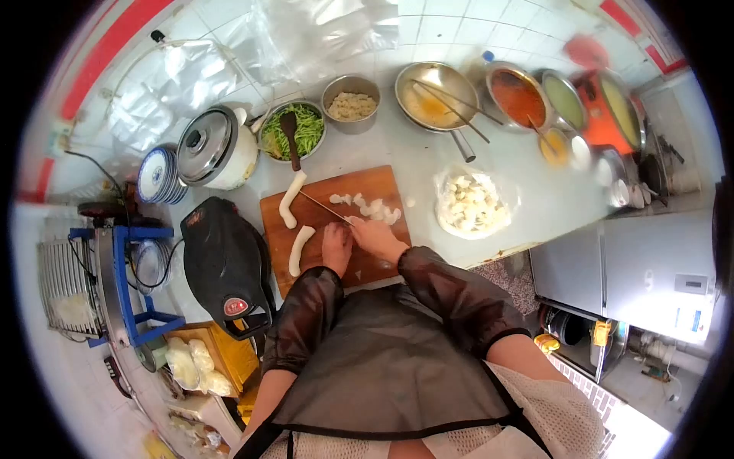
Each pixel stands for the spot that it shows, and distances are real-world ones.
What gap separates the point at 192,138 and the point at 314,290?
47.3cm

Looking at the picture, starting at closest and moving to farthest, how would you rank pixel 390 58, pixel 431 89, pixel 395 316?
pixel 395 316 → pixel 390 58 → pixel 431 89

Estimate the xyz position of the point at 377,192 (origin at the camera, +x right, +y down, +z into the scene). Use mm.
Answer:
(9, -114, 622)

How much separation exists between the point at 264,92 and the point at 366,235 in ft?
1.592

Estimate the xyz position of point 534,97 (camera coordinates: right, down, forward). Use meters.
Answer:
(0.537, -0.459, 0.548)

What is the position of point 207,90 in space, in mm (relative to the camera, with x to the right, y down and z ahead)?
(-361, -313, 337)

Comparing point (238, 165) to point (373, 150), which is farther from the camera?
point (373, 150)

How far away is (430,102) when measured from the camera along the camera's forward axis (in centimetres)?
62.1

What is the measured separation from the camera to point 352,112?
605 mm

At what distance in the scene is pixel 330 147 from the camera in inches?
25.58

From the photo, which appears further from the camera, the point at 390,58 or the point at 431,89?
the point at 431,89

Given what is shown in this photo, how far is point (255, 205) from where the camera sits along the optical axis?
635 millimetres

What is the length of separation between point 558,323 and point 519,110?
140.7cm

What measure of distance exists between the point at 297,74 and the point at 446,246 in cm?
57.4

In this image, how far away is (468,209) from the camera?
0.624 meters

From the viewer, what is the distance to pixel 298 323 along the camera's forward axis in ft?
1.277

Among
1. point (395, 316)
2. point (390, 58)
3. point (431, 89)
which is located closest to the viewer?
point (395, 316)

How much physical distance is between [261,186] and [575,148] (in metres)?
1.126

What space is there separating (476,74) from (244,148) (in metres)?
0.706

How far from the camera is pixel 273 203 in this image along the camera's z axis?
612 mm

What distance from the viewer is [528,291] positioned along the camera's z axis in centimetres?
144.3

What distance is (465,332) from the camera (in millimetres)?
344
